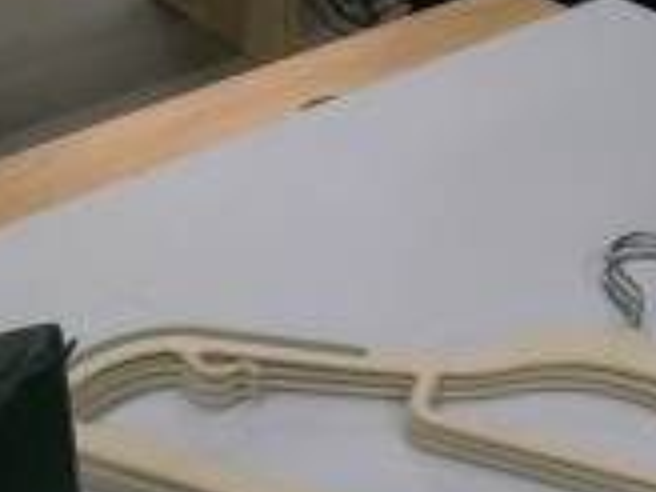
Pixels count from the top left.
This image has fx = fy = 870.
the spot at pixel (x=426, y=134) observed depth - 508mm.
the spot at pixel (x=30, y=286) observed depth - 408mm.
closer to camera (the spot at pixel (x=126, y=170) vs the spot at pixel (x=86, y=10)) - The spot at pixel (x=126, y=170).
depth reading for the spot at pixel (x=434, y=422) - 329mm.
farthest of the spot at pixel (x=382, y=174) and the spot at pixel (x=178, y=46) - The spot at pixel (x=178, y=46).
